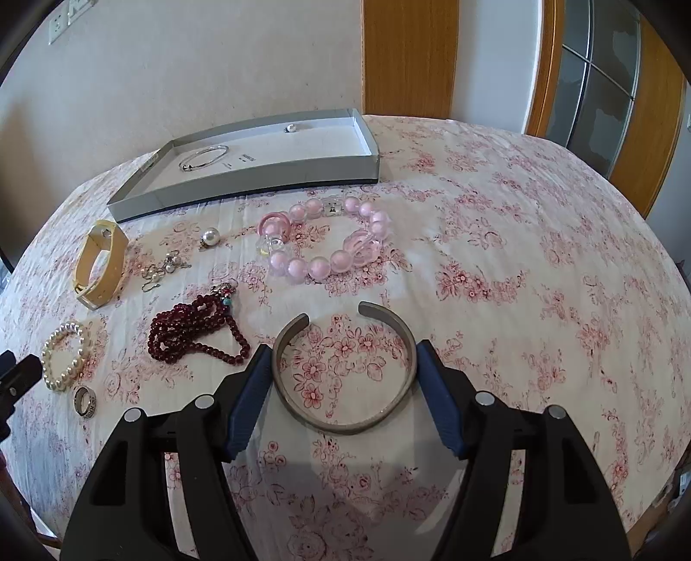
- the spot at pixel 420,314 behind the spot at pixel 454,471 (depth): 5.3 centimeters
- the spot at pixel 508,387 distance from lens: 10.7 centimeters
- the spot at pixel 130,247 ↔ the spot at pixel 454,471 distance: 28.9 centimeters
